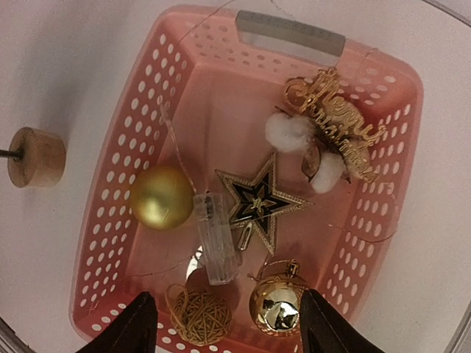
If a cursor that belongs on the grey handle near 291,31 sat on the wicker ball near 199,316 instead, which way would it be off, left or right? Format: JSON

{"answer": "left"}

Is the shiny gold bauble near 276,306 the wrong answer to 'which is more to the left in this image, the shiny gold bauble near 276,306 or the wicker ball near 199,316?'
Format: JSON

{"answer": "yes"}

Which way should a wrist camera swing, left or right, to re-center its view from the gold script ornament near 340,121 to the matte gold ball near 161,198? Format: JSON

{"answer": "left"}

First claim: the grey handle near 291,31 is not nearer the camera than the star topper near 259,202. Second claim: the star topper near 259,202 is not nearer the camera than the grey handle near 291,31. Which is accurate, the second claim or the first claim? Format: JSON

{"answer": "the second claim"}

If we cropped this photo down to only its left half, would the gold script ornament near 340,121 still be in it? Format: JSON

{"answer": "no"}

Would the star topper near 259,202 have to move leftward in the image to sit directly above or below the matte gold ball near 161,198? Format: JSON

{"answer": "yes"}

